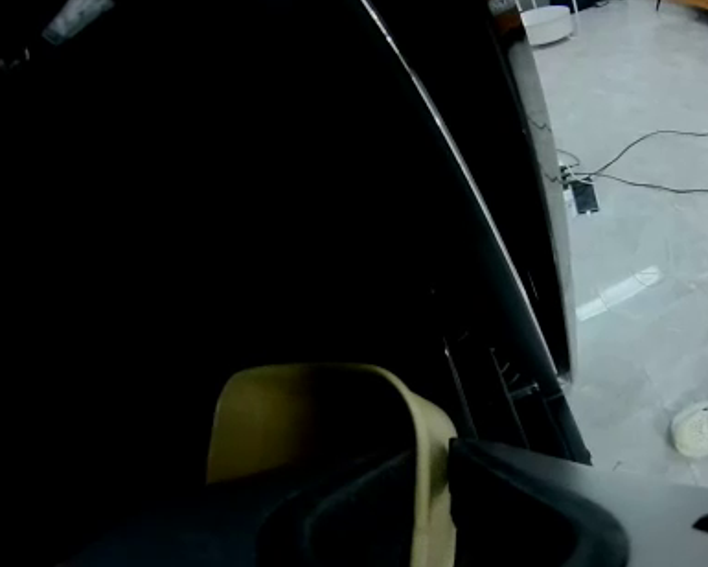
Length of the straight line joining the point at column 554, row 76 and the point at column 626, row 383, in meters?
1.774 m
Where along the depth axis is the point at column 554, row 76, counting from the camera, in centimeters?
119.3 cm
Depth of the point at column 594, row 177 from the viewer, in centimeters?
82.1 cm
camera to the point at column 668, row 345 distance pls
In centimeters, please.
45.0 cm
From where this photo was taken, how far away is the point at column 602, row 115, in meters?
0.887 m
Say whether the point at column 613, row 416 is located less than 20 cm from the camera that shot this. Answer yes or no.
no
